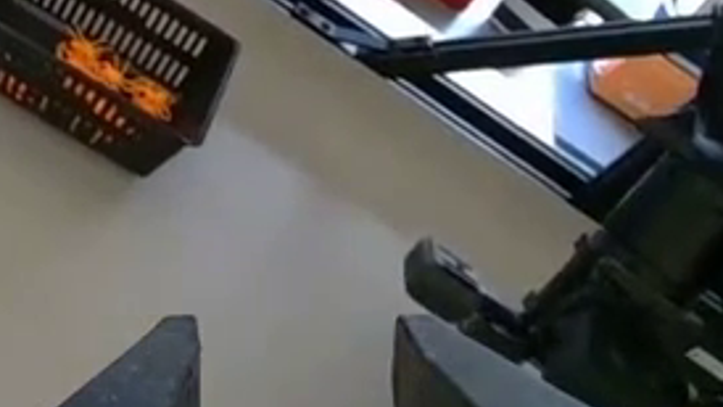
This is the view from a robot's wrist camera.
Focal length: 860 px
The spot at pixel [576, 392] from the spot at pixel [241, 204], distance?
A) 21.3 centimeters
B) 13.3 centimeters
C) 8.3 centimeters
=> A
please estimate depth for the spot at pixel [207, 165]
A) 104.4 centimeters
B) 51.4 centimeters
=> B
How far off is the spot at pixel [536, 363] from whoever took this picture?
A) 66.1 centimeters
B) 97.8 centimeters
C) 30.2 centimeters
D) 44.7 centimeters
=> D
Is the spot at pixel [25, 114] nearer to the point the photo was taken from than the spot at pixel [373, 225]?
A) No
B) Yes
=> B
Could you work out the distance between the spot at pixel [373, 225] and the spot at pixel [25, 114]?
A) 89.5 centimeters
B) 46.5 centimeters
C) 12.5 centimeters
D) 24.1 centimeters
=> D
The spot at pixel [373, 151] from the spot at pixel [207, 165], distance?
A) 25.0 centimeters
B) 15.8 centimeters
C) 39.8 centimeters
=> B
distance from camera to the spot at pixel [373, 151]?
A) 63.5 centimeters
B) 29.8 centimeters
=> A
